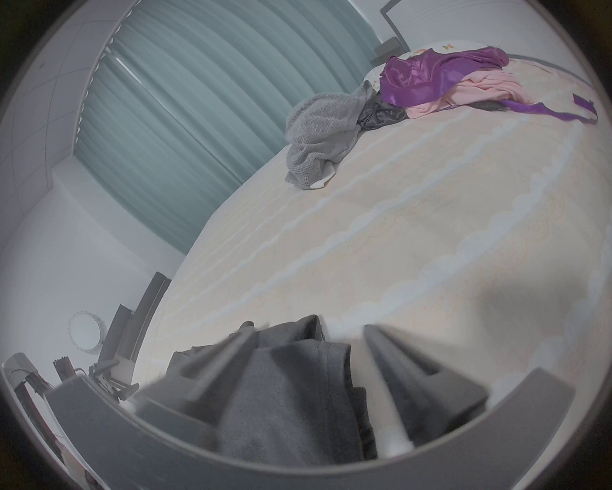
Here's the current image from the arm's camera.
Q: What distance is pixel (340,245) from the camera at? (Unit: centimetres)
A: I'd estimate 14.9 cm.
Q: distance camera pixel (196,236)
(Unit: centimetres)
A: 193.1 cm.
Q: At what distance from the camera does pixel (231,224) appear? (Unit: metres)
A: The camera is 0.509 m from pixel (231,224).
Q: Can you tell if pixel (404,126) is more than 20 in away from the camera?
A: Nope
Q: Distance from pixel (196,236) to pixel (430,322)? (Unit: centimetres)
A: 238.9 cm
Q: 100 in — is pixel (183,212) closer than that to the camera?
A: Yep
